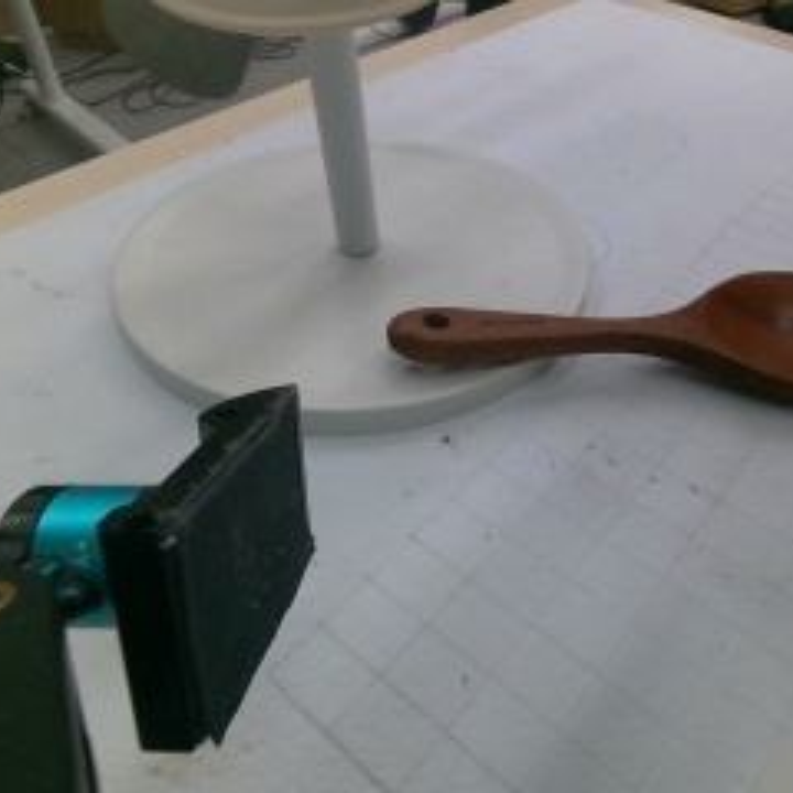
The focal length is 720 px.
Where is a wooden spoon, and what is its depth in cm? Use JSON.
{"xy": [784, 332], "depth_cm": 29.7}
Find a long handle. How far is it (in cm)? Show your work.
Location: (434, 335)
Edges: (388, 335), (665, 335)
Size in pixels = 665 − 388 = 277 px
Real size ≈ 10.5 cm
Distance = focal length × real size / size in pixels = 720 × 10.5 / 277 = 27.3 cm
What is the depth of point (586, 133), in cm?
44.1
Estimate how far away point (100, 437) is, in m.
0.253
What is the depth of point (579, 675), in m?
0.201
